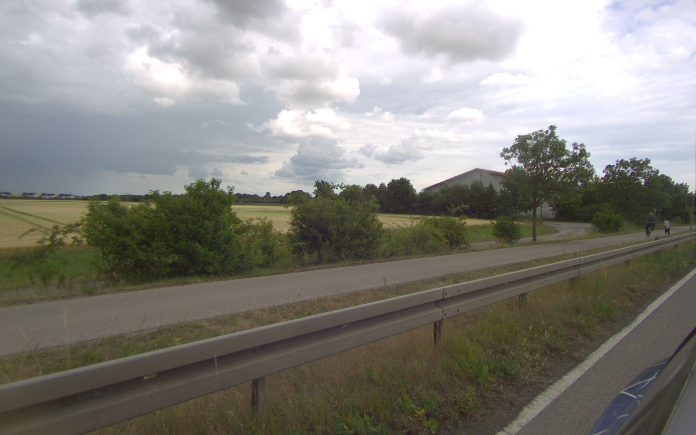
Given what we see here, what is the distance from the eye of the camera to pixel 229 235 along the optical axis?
9.07 metres

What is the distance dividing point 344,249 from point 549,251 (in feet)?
30.6

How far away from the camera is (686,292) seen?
6870mm

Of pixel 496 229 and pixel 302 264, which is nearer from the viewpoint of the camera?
pixel 302 264

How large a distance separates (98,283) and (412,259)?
8.31 m

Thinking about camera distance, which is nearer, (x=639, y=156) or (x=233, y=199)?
(x=233, y=199)

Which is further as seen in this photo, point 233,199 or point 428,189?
point 428,189

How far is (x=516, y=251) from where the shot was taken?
581 inches

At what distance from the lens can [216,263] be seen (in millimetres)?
8654

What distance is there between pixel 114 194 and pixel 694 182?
10509cm

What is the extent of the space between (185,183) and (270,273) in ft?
10.2

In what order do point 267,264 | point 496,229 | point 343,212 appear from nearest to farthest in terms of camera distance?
point 267,264
point 343,212
point 496,229

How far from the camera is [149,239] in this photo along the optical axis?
8.30 metres

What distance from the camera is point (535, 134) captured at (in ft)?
72.8

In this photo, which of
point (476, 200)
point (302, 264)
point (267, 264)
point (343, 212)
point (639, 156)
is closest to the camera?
point (267, 264)

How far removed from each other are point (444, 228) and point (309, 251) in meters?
6.93

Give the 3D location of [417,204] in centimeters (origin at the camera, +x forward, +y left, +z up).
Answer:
(7145, -1463, 167)

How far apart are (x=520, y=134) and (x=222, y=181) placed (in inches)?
747

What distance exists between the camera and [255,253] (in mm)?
9949

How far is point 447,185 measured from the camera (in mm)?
71100

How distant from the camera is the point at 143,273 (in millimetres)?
8716

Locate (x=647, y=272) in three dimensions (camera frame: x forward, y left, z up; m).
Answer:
(7.75, -6.56, -1.23)

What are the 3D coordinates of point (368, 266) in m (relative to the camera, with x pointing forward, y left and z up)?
(9.99, -0.71, -1.43)
